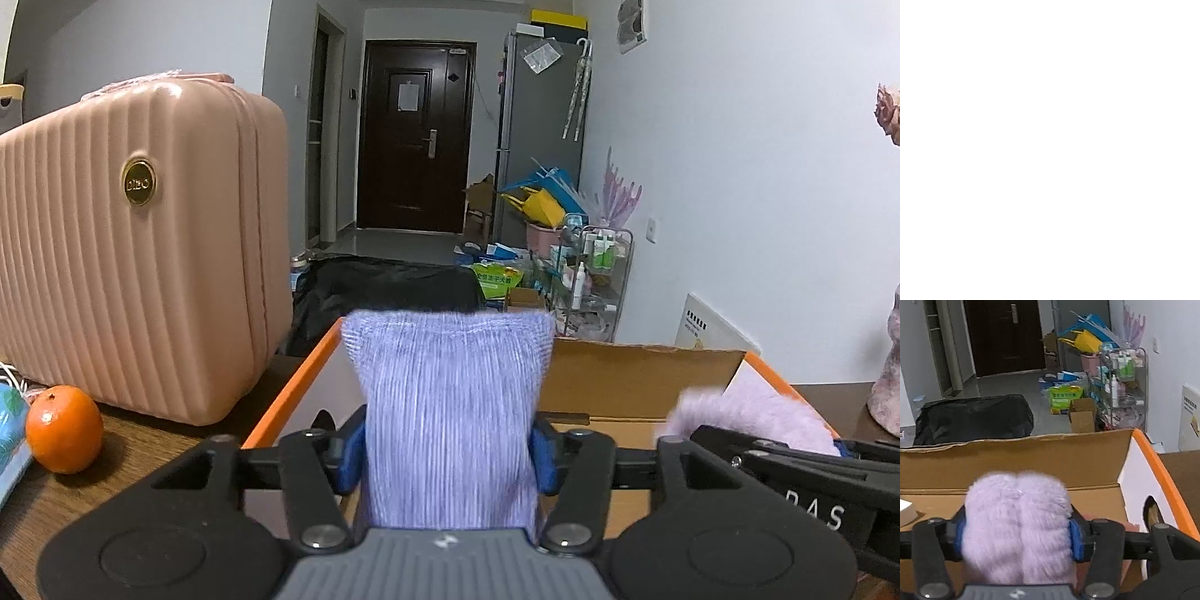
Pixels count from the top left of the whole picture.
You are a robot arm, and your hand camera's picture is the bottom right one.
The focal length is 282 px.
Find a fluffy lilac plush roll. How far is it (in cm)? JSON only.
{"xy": [1018, 528], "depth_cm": 10.0}
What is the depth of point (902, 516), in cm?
28.3
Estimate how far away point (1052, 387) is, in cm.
246.4
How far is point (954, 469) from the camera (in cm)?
31.6
